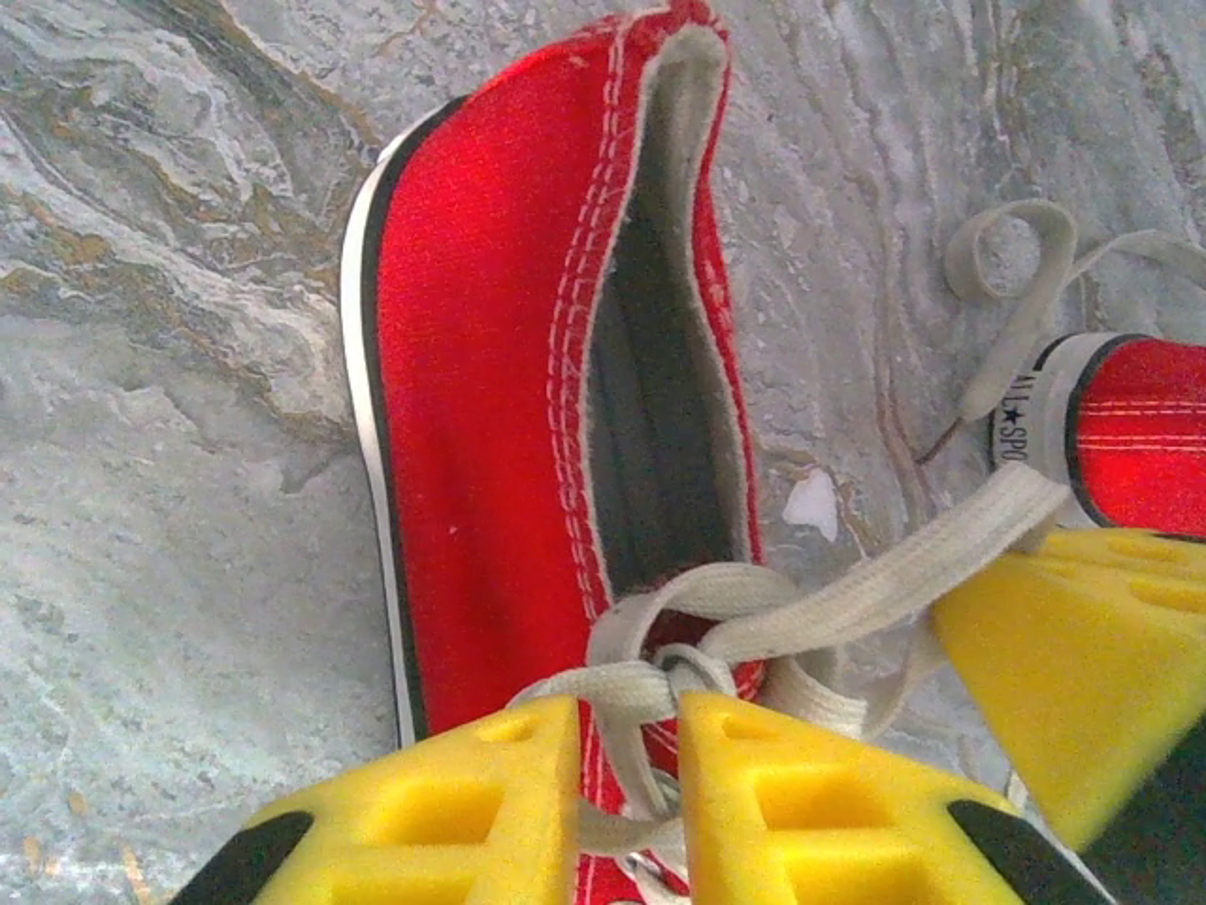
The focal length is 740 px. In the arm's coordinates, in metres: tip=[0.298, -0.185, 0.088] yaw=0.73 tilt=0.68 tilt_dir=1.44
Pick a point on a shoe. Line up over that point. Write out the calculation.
Shoe: at (1103, 410)
Where the gripper would land: (611, 724)
Error right in the picture: about 0.182 m
Error up in the picture: about 0.045 m
Picture right, in the arm's axes = (cos(yaw), sin(yaw)) = (cos(0.73), sin(0.73)) = (0.745, 0.667)
Picture up, in the arm's axes = (-sin(yaw), cos(yaw)) = (-0.667, 0.745)
Move = error right * picture right + error up * picture up = 0.182 * (0.745, 0.667) + 0.045 * (-0.667, 0.745) = (0.106, 0.155) m
Target = tip + move = (0.298, -0.185) + (0.106, 0.155) = (0.404, -0.030) m
Distance to move = sqrt(0.106^2 + 0.155^2) = 0.188 m
Lined up to begin with (within 0.02 m)? 0.188 >= 0.02, so no
